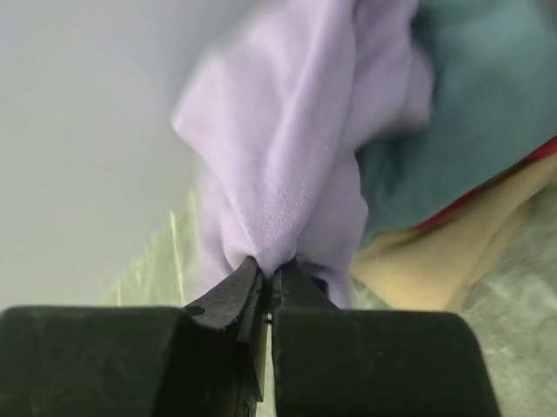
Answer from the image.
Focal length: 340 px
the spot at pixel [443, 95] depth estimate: 6 in
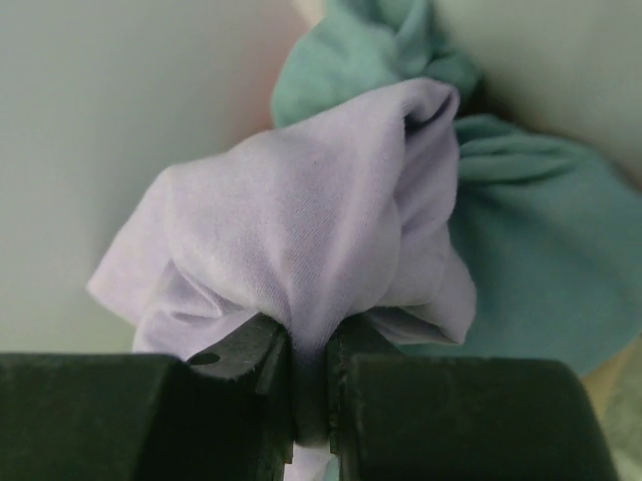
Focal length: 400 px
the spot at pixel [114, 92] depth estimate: 8 in
